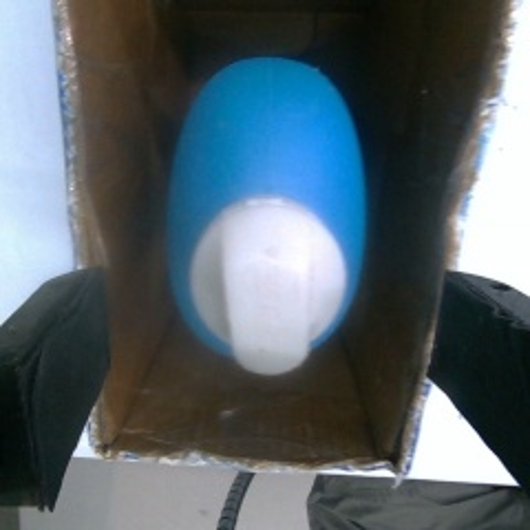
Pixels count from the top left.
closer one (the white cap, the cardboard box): white cap
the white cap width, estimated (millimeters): 32
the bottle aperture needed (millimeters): 49
